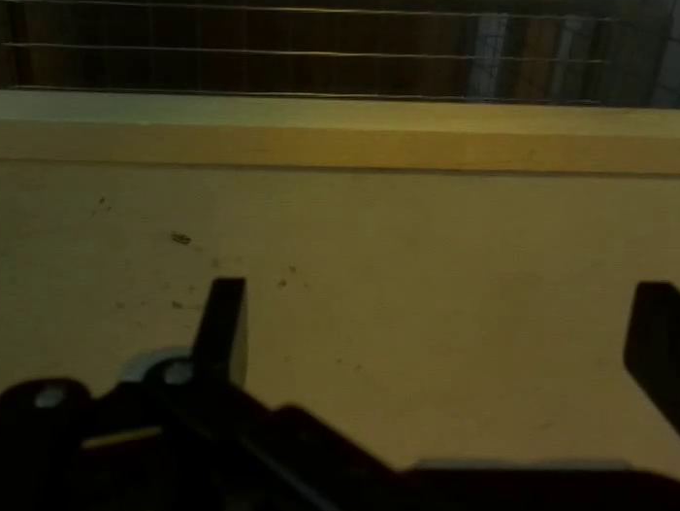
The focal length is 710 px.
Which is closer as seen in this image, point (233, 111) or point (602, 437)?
point (233, 111)

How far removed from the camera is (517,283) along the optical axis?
29.5 centimetres

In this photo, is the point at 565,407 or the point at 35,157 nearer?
the point at 35,157

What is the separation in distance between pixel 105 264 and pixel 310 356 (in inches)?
3.67

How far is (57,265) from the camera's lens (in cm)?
27.2

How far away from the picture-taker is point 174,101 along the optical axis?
0.26 metres

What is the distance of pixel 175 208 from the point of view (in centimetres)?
26.4

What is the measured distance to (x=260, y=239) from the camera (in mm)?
274

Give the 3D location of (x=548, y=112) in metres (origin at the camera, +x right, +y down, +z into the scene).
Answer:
(0.080, -0.055, 0.278)

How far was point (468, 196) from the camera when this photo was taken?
27.3cm

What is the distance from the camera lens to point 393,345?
12.00 inches

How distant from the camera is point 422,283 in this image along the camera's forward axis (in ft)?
0.95

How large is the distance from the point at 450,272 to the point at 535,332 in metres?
0.05

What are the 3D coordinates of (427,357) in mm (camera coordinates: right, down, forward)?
(37, 43, 309)

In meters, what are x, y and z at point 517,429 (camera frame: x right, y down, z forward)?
(0.081, 0.080, 0.335)

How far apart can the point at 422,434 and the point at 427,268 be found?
3.49 inches

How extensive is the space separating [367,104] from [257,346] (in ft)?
0.36

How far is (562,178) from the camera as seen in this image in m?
0.27

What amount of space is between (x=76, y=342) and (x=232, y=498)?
21.6 centimetres

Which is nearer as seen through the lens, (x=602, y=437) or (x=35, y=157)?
(x=35, y=157)

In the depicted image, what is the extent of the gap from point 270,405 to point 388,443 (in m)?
0.06
